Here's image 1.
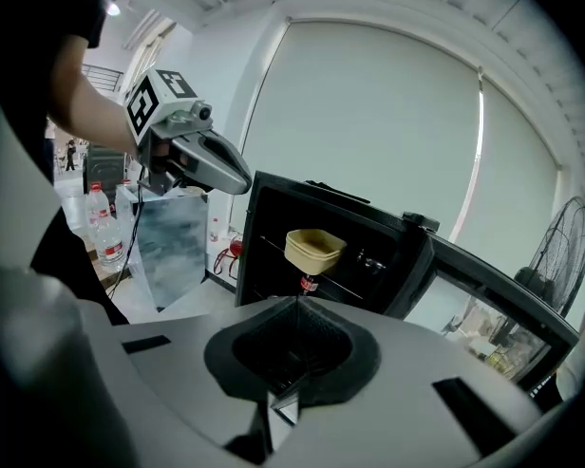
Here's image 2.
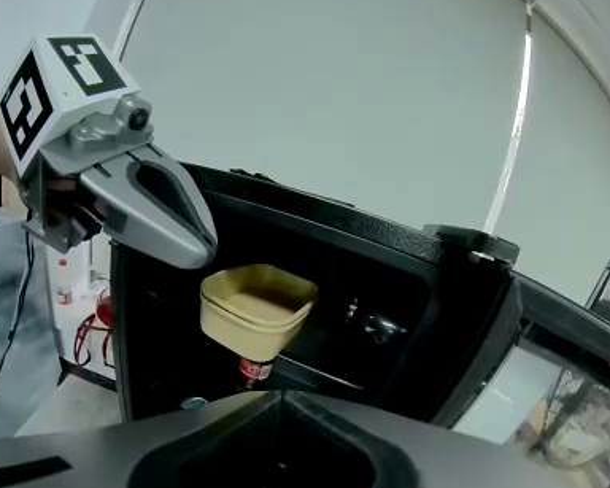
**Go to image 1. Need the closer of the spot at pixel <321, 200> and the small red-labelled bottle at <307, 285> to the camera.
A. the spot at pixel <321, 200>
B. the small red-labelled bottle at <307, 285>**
A.

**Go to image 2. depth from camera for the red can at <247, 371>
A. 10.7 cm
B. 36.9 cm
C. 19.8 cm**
B.

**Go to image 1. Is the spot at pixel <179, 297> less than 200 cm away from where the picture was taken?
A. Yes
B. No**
A.

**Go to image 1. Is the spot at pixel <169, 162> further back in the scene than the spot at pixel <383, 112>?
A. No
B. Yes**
A.

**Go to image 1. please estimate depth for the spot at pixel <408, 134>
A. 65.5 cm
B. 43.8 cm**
A.

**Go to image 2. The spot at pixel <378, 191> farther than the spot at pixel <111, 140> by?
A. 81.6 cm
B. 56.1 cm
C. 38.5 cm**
A.

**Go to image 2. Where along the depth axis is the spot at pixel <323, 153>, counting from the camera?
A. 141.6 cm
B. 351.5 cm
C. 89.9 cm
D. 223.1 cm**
C.

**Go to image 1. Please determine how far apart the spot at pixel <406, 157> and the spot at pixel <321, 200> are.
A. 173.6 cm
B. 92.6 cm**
B.

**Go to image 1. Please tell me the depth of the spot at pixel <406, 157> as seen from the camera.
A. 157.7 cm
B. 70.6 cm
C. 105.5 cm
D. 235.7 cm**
B.

